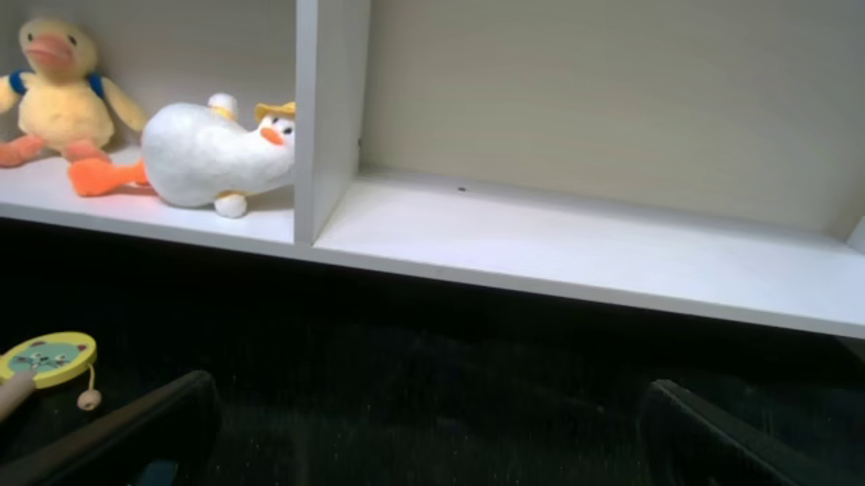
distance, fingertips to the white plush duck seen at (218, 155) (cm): 27.7
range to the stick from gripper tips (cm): 31.5
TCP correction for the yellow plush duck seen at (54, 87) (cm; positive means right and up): [-31.8, +1.8]
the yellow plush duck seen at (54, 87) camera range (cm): 36.5
